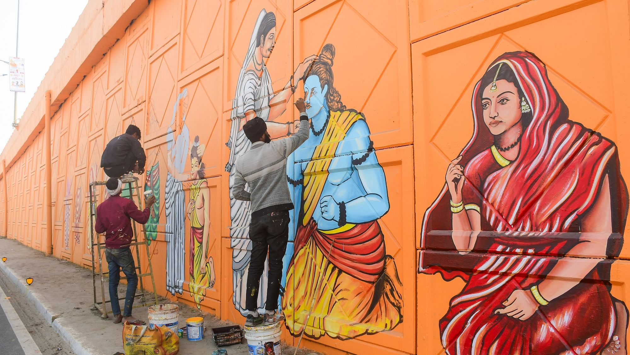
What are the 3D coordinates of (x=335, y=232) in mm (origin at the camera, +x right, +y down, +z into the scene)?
(205, 557, 3922)

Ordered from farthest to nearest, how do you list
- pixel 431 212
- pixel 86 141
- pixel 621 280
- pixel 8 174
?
pixel 8 174 > pixel 86 141 > pixel 431 212 > pixel 621 280

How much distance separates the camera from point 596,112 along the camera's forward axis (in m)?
2.35

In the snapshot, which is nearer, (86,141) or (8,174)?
(86,141)

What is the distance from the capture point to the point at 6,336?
5.54 metres

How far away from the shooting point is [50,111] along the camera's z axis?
1723 cm

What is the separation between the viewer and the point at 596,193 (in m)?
2.31

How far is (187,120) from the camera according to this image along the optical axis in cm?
702

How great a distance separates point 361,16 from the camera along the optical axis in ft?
12.5

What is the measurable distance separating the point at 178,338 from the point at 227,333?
533 mm

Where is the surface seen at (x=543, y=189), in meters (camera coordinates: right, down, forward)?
(1.48, 0.08, 2.51)

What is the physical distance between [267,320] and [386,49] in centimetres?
290

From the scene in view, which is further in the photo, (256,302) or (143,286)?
(143,286)

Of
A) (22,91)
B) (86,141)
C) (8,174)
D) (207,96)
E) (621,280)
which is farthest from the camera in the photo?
(8,174)

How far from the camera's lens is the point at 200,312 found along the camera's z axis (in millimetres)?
6148

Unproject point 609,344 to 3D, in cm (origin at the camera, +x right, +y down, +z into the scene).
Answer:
(168, 95, 221)

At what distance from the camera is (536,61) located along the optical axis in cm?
259

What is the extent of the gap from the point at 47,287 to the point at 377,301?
8.61 m

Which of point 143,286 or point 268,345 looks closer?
point 268,345

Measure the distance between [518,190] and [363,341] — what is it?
6.30 feet

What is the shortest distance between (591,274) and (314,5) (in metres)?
3.62

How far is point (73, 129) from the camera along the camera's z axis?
14680mm

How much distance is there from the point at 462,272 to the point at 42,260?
54.7 ft
